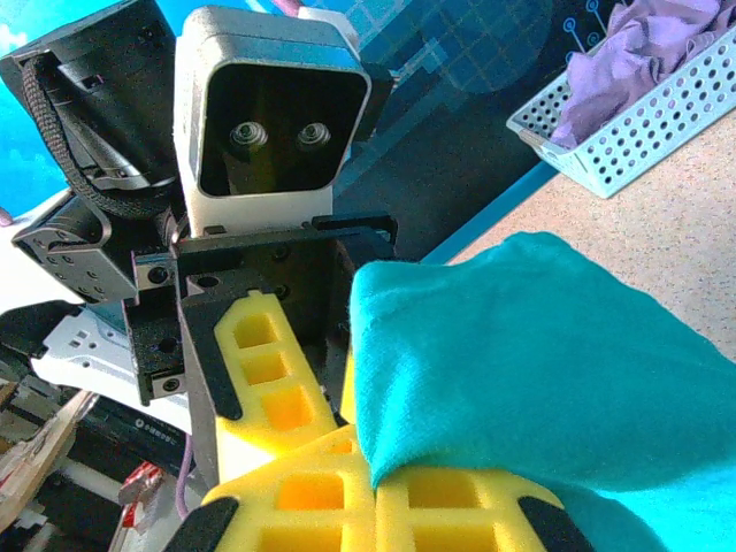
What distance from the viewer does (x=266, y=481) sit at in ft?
0.225

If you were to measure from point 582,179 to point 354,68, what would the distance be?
51.2cm

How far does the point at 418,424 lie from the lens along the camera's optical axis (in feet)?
0.230

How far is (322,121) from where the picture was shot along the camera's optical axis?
0.125m

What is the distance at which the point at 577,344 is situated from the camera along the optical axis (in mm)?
90

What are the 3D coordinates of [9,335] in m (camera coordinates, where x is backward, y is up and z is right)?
(-0.392, -0.048, -0.317)

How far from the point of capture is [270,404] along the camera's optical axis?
0.105 m

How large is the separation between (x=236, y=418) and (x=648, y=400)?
8.2 centimetres

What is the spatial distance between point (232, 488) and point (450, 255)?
0.652 meters

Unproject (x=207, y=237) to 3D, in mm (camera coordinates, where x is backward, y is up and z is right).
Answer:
(-140, 13, -50)

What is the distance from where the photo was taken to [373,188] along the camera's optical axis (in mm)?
688

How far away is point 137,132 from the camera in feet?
0.570

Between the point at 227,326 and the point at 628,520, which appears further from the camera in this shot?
the point at 227,326

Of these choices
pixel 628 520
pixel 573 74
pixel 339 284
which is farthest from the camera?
pixel 573 74

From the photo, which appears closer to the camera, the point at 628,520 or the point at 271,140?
the point at 628,520

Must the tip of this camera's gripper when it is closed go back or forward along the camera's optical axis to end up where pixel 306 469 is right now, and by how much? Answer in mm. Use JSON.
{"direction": "back", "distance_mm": 21}

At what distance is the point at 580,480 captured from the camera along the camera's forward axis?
0.256ft

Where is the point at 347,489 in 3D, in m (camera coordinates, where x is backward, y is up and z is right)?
(-0.068, -0.032, -0.003)

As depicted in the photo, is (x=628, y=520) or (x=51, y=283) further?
(x=51, y=283)

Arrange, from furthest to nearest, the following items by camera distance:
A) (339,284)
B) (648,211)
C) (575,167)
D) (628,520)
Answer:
(575,167), (648,211), (339,284), (628,520)

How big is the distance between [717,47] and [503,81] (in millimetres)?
256

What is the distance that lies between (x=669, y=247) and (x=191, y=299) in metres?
0.452

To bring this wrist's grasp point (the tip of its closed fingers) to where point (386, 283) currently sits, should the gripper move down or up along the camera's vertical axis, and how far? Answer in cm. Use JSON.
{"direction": "up", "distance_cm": 3.4}

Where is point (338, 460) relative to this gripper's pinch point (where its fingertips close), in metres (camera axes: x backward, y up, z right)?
(0.018, 0.005, -0.007)

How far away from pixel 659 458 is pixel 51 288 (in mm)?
331

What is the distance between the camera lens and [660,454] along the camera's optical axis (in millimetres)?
80

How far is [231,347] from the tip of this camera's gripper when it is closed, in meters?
0.044
